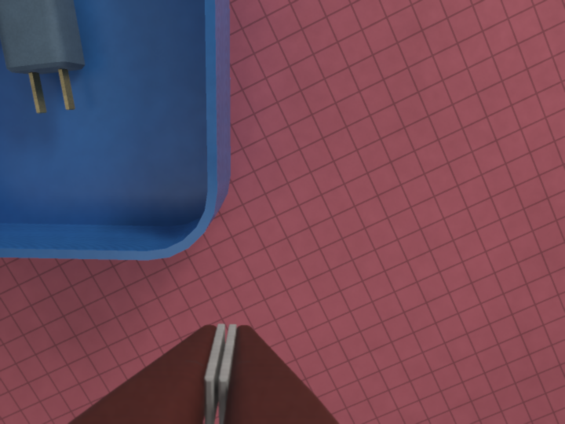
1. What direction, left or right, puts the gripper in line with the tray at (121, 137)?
Left.
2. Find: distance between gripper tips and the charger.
Approximately 149 millimeters.
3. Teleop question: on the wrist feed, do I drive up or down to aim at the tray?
Up.
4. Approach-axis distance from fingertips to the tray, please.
Approximately 122 millimeters.
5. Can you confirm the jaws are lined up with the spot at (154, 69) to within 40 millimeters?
No.
